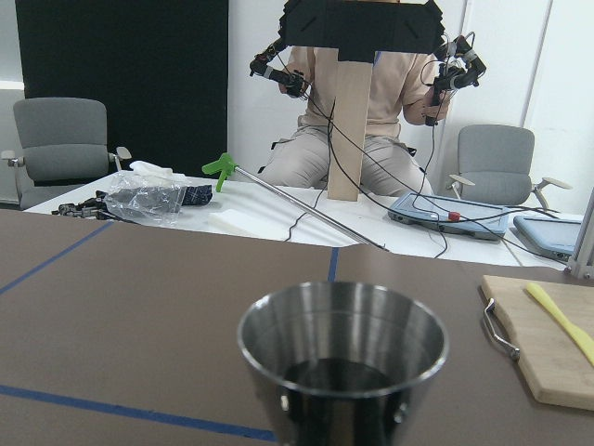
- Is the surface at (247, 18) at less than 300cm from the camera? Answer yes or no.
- yes
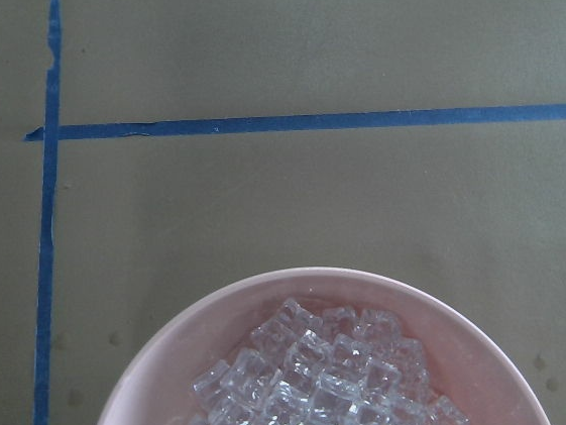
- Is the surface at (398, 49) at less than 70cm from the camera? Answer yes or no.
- yes
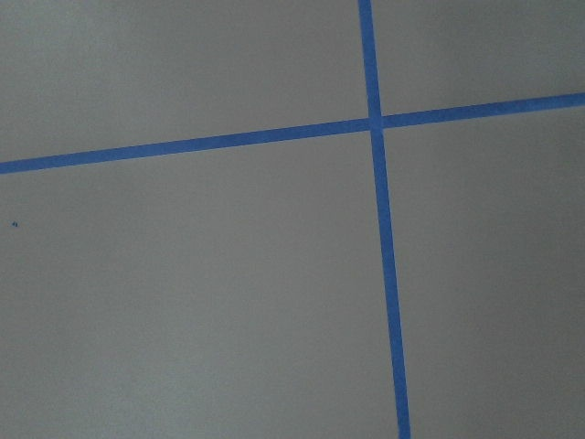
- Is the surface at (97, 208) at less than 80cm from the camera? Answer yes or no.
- yes
